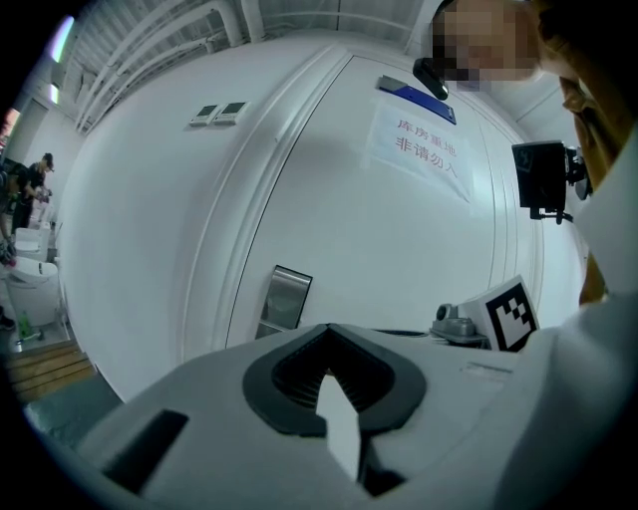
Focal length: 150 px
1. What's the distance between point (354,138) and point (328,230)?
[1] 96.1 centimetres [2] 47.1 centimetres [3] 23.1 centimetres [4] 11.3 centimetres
3
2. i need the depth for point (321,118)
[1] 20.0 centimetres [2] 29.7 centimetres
2
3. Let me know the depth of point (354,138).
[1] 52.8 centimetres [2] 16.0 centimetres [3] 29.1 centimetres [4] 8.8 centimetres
3
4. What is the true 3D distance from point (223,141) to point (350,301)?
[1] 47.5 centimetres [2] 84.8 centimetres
1
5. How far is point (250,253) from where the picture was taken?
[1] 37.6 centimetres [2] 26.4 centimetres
2
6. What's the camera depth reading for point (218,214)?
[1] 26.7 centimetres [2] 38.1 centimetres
1
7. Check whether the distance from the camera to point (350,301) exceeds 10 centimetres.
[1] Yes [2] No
1
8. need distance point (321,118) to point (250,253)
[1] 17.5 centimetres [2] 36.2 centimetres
2
